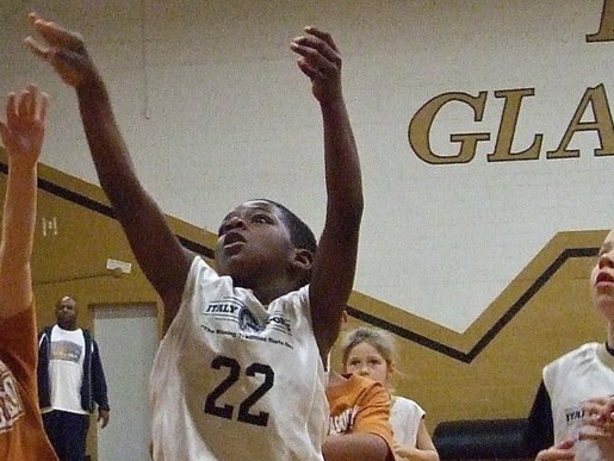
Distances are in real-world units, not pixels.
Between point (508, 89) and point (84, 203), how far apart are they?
206 inches

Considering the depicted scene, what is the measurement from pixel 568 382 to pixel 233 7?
16509 mm

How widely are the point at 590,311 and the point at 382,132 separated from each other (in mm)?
3150

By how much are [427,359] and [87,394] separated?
20.2 feet

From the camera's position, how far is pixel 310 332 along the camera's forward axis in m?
3.41

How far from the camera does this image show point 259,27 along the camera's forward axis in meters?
19.7

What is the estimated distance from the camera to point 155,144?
1977cm

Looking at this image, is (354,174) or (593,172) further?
(593,172)

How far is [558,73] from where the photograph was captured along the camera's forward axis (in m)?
18.9

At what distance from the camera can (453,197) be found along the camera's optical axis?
19112 millimetres

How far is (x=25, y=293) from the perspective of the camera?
350 centimetres

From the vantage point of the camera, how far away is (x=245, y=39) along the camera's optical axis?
19.7m

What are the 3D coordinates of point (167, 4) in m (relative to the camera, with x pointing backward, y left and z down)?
(-19.89, 1.68, -2.72)

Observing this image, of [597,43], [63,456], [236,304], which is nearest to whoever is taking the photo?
[236,304]

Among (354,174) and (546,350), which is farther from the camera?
(546,350)

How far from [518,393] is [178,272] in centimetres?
1595

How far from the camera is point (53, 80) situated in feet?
66.4

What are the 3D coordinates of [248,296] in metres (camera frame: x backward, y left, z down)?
(-3.38, 0.12, 0.13)

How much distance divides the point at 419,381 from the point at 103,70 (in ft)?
17.3

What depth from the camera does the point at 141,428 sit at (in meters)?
20.3

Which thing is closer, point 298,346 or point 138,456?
point 298,346

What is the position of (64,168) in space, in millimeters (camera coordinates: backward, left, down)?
(-20013, 2950, -758)

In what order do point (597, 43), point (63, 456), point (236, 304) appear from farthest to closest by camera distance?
point (597, 43), point (63, 456), point (236, 304)
